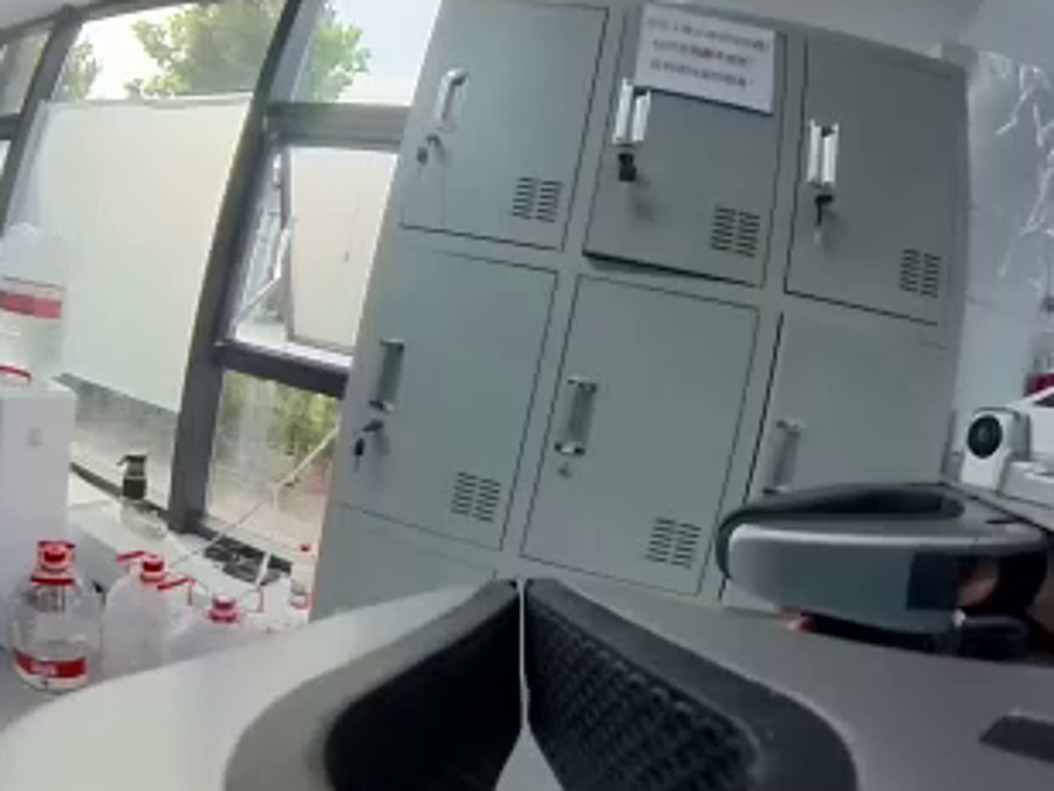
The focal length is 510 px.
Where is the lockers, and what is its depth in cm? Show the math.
Location: (600, 323)
Edges: (552, 413), (736, 452)
Size in the image = sqrt((736 - 552)**2 + (452 - 413)**2) = 188 px
Actual size ~ 27.0 cm
Depth = focal length * actual size / size in the image = 510 * 27.0 / 188 = 73.2 cm
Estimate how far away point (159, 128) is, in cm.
191.5
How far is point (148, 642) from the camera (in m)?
1.05
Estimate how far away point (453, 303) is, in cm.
77.9
